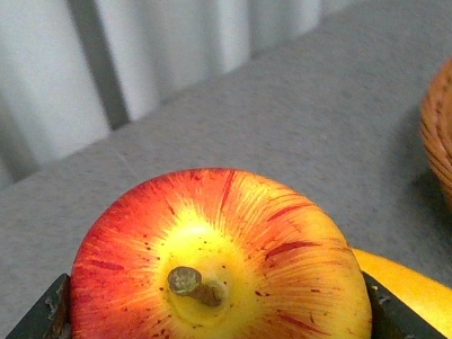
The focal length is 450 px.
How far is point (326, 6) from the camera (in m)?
0.524
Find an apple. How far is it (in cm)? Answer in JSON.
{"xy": [221, 305], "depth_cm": 8.4}
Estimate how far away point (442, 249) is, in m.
0.288
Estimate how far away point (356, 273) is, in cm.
8.5
